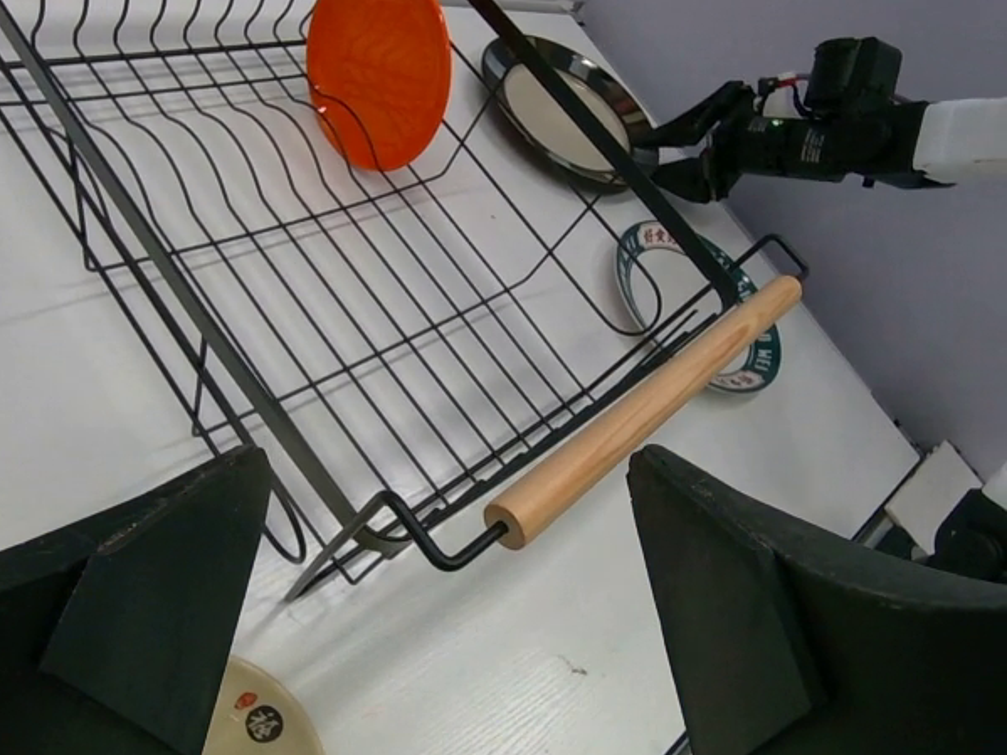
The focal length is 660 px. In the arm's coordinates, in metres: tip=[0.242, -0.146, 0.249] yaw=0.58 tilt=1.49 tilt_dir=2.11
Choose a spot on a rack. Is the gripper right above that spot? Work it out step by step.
Rack: at (404, 328)
Where the gripper would land: (258, 654)
Offset right in the image ≈ 0.066 m
Offset up in the image ≈ 0.230 m
Image right, in the arm's axes = (cos(yaw), sin(yaw)) = (cos(0.58), sin(0.58)) = (0.836, 0.548)
Image up, in the arm's axes = (-sin(yaw), cos(yaw)) = (-0.548, 0.836)
Move = offset right × image right + offset up × image up = 0.066 × (0.836, 0.548) + 0.230 × (-0.548, 0.836) = (-0.071, 0.228) m
Target = tip + move = (0.242, -0.146) + (-0.071, 0.228) = (0.171, 0.082) m
Length of the move = √((-0.071)² + 0.228²) = 0.239 m
Lined up (within 0.02 m)? 0.239 ≥ 0.02, so no
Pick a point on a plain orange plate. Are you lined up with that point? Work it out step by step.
Plain orange plate: at (377, 34)
Where the gripper would land: (258, 654)
Offset right in the image ≈ -0.001 m
Offset up in the image ≈ 0.422 m
Image right, in the arm's axes = (cos(yaw), sin(yaw)) = (cos(0.58), sin(0.58)) = (0.836, 0.548)
Image up, in the arm's axes = (-sin(yaw), cos(yaw)) = (-0.548, 0.836)
Move = offset right × image right + offset up × image up = -0.001 × (0.836, 0.548) + 0.422 × (-0.548, 0.836) = (-0.232, 0.352) m
Target = tip + move = (0.242, -0.146) + (-0.232, 0.352) = (0.010, 0.206) m
Length of the move = √((-0.232)² + 0.352²) = 0.422 m
Lined up (within 0.02 m)? 0.422 ≥ 0.02, so no
